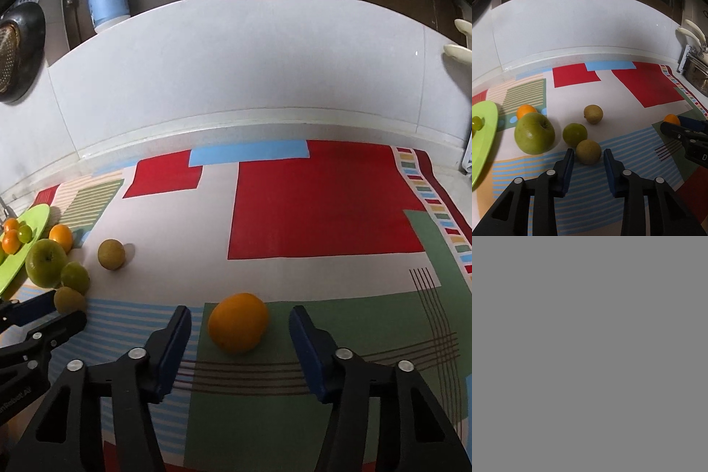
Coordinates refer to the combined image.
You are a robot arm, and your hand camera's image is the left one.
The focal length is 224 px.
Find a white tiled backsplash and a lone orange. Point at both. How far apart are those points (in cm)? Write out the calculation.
White tiled backsplash: at (237, 72), depth ≈ 22.4 cm
Lone orange: at (238, 322), depth ≈ 11.0 cm
Offset across the image ≈ 26.6 cm
Depth offset = 22.4 - 11.0 = 11.4 cm
Total distance = √(offset across the image² + depth offset²) = √(26.6² + 11.4²) = 28.9 cm
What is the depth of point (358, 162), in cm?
23.7
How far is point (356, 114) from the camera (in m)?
0.245
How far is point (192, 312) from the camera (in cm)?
14.5
